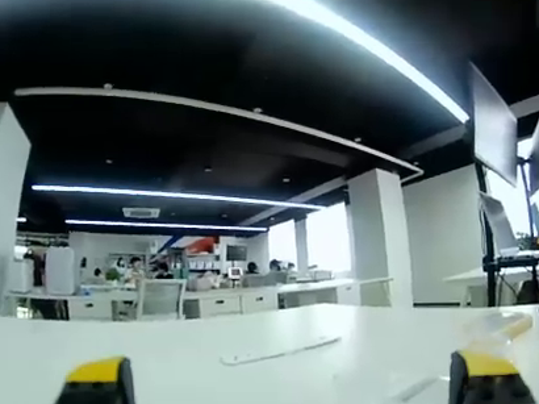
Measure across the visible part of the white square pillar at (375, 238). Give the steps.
Actual size ≈ 106.1 cm
Edge pixels: (351, 241), (408, 236)
Apparent size = √((408 − 351)² + (241 − 236)²) = 57 px
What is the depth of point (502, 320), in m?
0.508
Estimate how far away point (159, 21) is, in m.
1.641
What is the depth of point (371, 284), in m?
4.390
